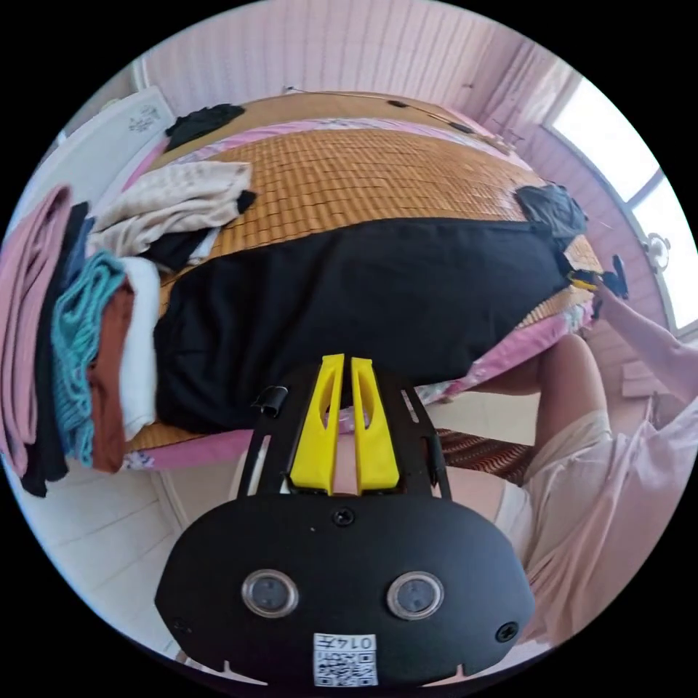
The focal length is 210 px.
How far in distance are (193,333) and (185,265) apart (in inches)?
7.53

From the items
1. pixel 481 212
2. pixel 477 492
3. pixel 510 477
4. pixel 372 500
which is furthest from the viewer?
pixel 481 212

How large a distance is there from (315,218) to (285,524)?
459 millimetres

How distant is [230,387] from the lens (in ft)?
0.814

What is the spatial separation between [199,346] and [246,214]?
1.048 feet

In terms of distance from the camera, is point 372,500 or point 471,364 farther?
point 471,364

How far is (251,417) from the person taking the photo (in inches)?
10.24

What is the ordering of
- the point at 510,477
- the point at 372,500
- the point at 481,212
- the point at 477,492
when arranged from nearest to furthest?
the point at 372,500 → the point at 477,492 → the point at 510,477 → the point at 481,212

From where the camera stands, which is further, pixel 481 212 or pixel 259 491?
pixel 481 212

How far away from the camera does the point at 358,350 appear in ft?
0.932

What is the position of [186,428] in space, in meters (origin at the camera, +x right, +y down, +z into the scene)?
(-0.268, 0.117, 0.253)

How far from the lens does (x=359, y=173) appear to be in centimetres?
41.4

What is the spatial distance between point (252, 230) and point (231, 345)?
0.260 meters

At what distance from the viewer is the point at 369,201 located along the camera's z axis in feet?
1.274

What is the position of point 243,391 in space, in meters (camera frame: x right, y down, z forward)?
(-0.148, 0.048, 0.251)

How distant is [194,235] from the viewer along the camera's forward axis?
11.32 inches

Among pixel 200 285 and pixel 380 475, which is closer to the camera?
pixel 380 475

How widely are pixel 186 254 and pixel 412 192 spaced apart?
0.549 meters

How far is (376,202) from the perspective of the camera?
1.280ft

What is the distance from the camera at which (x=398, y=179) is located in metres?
0.427

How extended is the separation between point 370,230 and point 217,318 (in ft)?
0.928

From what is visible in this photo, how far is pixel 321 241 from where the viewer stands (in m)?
0.294

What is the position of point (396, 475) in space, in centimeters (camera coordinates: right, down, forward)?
(1.5, 4.1, 6.2)
